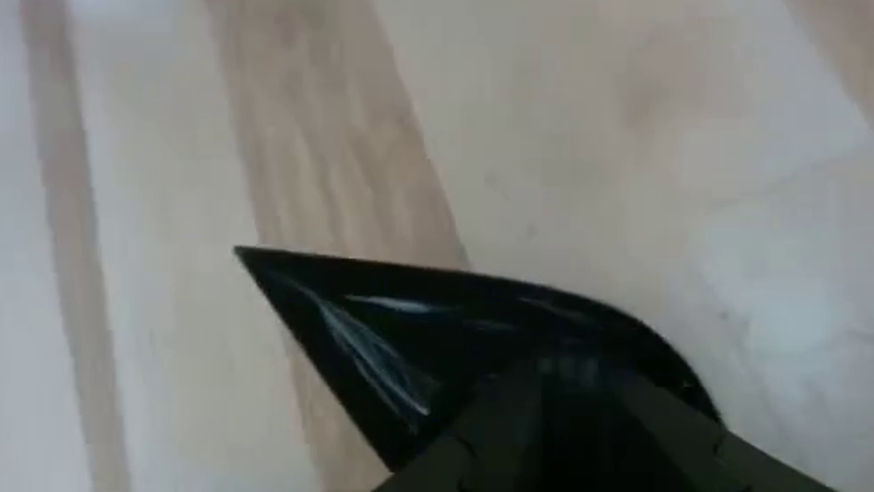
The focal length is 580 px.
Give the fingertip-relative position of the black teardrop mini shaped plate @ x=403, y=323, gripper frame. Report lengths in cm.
3.4 left / 0.7 up / 1.2 forward
